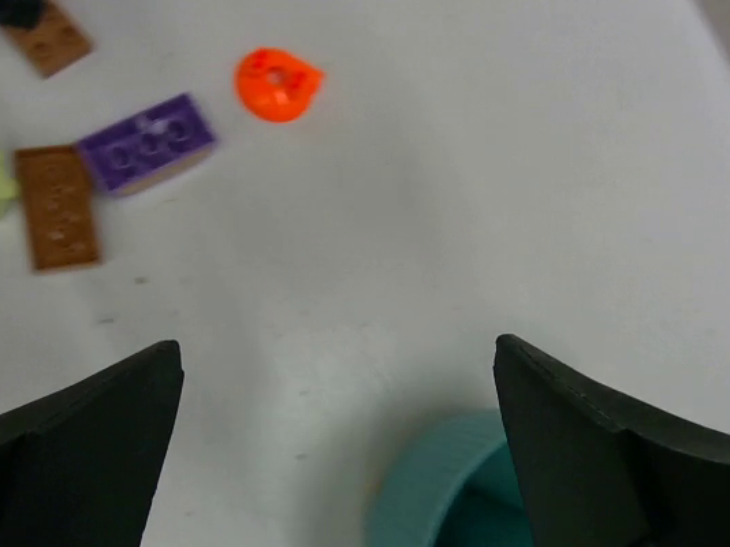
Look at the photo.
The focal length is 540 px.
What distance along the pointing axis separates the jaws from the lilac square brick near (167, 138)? 15.7 centimetres
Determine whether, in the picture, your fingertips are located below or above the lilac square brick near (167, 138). Below
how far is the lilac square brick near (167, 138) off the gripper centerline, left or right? Left 9.3 centimetres
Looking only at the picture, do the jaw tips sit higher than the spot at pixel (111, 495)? Yes
